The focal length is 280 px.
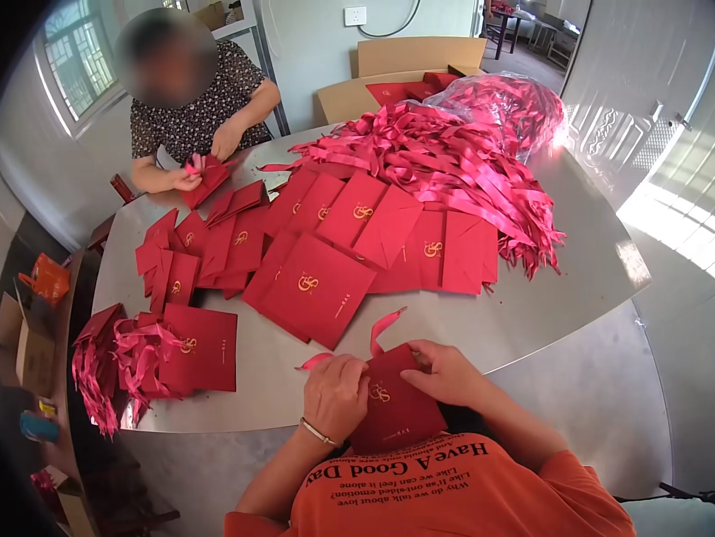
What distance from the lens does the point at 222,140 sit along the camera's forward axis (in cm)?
61.6

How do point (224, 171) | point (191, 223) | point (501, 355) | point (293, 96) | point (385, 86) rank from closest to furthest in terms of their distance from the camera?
point (501, 355)
point (191, 223)
point (224, 171)
point (385, 86)
point (293, 96)

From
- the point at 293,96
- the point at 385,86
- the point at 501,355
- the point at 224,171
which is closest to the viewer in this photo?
the point at 501,355

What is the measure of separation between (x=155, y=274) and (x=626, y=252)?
1.091m

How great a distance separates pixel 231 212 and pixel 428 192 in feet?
1.242

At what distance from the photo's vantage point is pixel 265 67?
3.043ft

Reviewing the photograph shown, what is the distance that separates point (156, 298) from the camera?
18.41 inches

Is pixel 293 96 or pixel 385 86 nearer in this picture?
pixel 385 86

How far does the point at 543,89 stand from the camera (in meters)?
0.518

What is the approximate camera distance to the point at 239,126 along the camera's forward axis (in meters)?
0.644

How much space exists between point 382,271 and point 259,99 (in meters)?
0.700

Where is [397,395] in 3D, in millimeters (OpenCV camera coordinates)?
(53, 178, 354)

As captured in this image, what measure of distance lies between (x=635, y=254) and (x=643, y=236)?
3.397ft

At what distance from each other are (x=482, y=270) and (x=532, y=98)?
0.521 metres

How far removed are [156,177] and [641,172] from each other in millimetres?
2078

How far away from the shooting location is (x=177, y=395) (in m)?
0.379

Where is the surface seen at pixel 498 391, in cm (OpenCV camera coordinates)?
(16.5, 14.9, 27.5)

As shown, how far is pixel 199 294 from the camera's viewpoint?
0.485 meters

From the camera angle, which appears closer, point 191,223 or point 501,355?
point 501,355

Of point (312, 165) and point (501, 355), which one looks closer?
point (501, 355)

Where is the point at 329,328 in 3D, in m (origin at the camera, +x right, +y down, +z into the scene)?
(-0.044, 0.092, 0.420)

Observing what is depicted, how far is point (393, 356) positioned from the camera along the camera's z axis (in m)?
0.374

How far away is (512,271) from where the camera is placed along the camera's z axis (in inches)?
17.52
